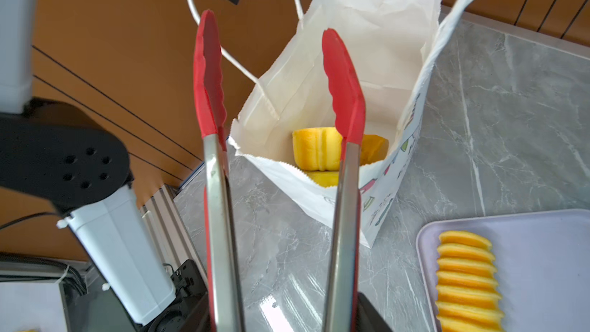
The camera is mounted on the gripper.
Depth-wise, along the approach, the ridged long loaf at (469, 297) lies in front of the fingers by 13.4 cm.
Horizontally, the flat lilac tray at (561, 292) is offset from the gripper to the right.
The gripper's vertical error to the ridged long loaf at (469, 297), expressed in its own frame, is 17.1 cm down.
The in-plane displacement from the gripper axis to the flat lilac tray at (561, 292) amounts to 33.2 cm to the right and 16.7 cm down.
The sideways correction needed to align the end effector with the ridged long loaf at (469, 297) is 22.1 cm to the right.
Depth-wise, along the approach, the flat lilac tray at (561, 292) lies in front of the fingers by 13.7 cm.
